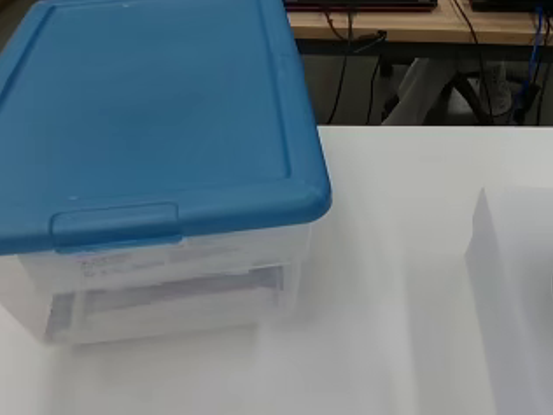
[INFO] measured depth of the spot at pixel (151, 97): 53.0 cm
[INFO] the spot at pixel (522, 328) observed depth: 41.6 cm
[INFO] camera-to-spot at pixel (300, 291) distance: 57.2 cm
[INFO] extra depth of the spot at pixel (357, 151) over the spot at pixel (196, 391): 24.2 cm
[INFO] the blue lid near (146, 109) distance from lens: 51.6 cm
